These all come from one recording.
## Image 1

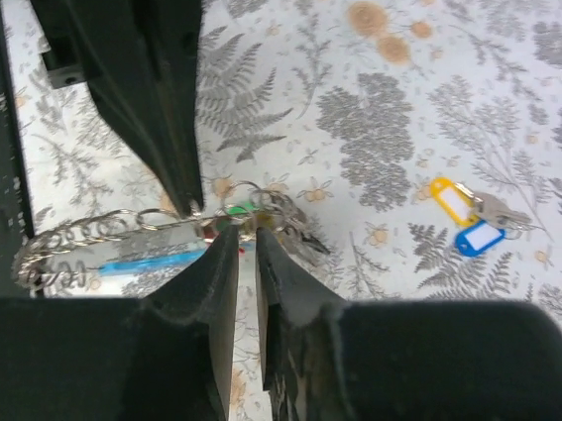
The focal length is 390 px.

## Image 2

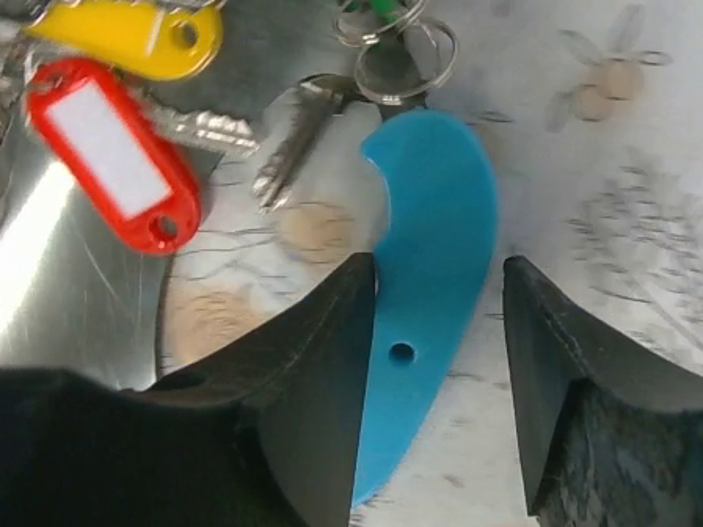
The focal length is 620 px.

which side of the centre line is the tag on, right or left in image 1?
right
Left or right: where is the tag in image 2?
left
